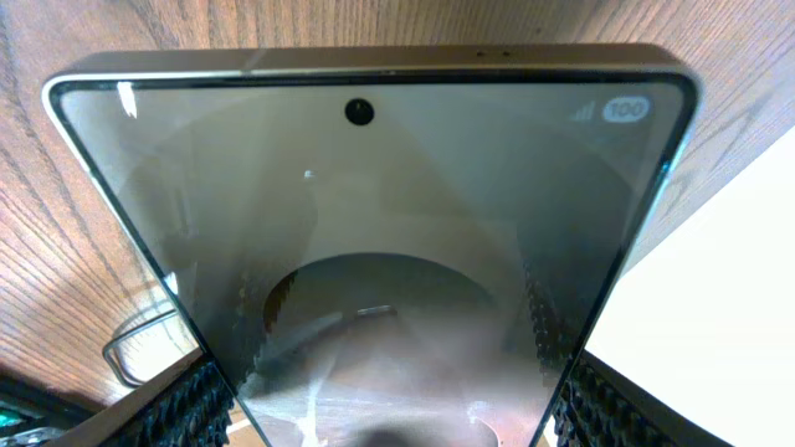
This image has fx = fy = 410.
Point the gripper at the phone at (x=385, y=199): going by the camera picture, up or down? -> up
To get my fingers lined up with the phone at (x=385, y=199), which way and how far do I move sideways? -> 0.1 centimetres to the left
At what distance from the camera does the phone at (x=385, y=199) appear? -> approx. 5.9 centimetres
